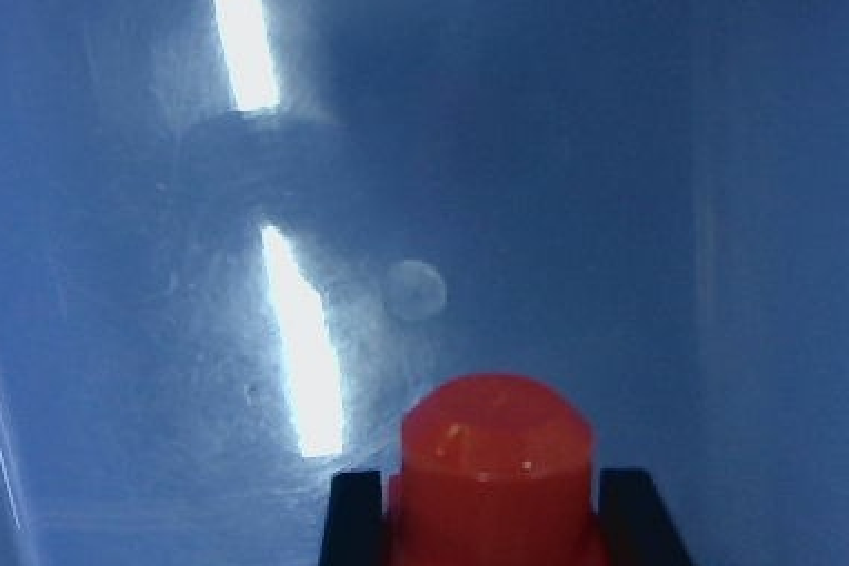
How far is the blue tray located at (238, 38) beyond where the jaws currently end, along the gripper axis? [m] Round it.
=> 0.08
For alignment with the blue tray, what lateral step should the arm take? [m] Round it.
=> 0.05 left
Give the up/down error between the gripper's forward axis and the blue tray, measured in the wrist camera view. [m] Round it.
=> 0.08 up
